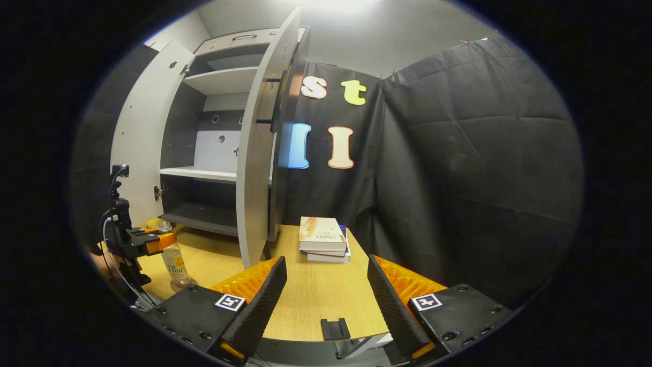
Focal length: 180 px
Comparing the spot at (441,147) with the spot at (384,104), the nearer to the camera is the spot at (441,147).
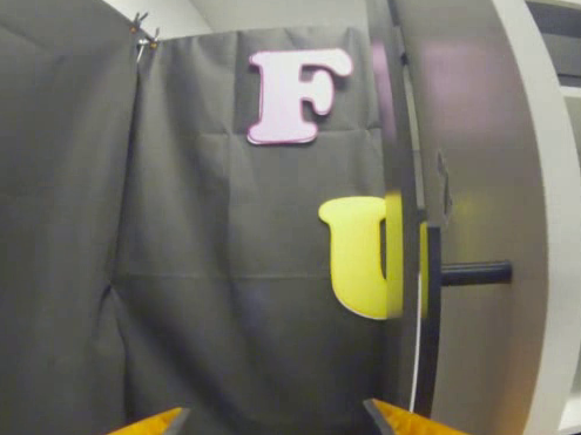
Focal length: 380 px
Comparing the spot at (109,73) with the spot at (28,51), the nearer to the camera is the spot at (28,51).
